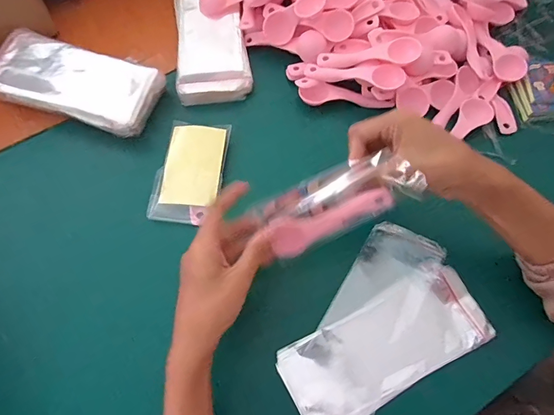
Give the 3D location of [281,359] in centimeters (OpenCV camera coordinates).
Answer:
(0.4, 13.5, 33.2)

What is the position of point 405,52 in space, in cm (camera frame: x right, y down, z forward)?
(14.0, -16.9, 39.9)

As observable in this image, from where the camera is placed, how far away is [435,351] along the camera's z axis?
329mm

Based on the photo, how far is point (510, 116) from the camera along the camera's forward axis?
1.366 ft

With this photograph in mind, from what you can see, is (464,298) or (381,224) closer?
(464,298)

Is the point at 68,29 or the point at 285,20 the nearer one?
the point at 285,20

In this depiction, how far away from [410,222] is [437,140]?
0.126m

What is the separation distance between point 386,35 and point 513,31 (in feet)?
0.687

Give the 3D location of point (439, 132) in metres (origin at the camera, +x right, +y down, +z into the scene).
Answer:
(0.126, -0.058, 0.285)

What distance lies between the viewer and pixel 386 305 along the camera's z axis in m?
0.352

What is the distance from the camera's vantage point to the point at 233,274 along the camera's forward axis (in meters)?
0.291

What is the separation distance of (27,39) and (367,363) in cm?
50.9

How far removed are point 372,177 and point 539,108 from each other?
269 millimetres

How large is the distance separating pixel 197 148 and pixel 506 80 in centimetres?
37.1

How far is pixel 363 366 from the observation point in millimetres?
331

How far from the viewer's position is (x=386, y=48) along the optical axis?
0.403 m

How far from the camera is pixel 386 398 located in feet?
1.038

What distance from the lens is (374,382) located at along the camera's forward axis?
0.324m

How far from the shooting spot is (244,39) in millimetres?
474

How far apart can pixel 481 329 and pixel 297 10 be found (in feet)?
1.263

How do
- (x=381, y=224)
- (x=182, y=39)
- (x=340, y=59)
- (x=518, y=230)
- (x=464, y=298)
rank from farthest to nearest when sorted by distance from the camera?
1. (x=182, y=39)
2. (x=340, y=59)
3. (x=381, y=224)
4. (x=464, y=298)
5. (x=518, y=230)

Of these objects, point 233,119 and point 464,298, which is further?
point 233,119

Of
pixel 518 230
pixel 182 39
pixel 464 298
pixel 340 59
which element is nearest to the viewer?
pixel 518 230
